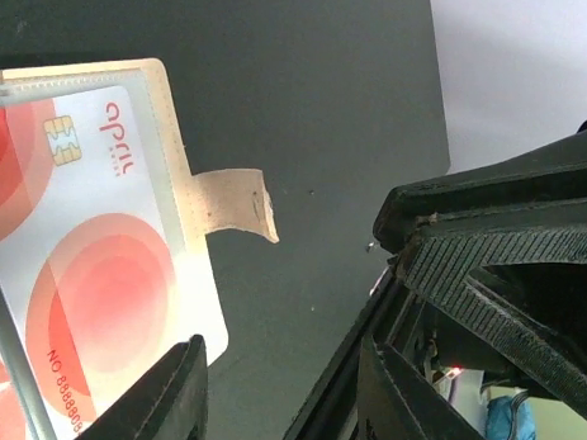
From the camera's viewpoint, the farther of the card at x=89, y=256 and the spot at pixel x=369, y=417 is the card at x=89, y=256.
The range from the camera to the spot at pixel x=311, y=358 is 10.1 in.
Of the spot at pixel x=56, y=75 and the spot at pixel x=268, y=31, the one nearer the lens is the spot at pixel x=56, y=75.
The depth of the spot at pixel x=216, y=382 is 7.3 in.
